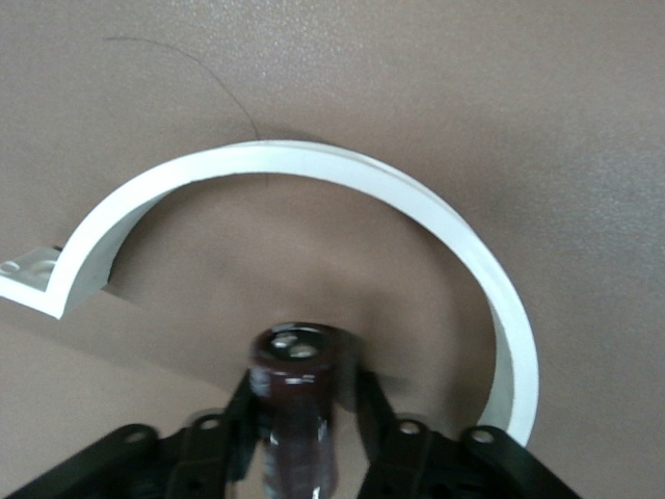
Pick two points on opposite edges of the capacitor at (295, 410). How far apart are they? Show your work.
Real size ≈ 2.4 cm
Opposite edges: (260, 410), (332, 412)
Size in pixels = √((332 − 260)² + (412 − 410)²) = 72 px
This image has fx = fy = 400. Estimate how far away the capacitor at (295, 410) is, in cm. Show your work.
Distance from the camera = focal length × real size ÷ size in pixels = 400 × 2.4 ÷ 72 = 13.3 cm
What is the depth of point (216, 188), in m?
0.13
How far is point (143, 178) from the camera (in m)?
0.11
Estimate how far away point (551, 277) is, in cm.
13.1
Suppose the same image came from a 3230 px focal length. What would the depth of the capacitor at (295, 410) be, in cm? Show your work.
Distance from the camera = focal length × real size ÷ size in pixels = 3230 × 2.4 ÷ 72 = 107.7 cm
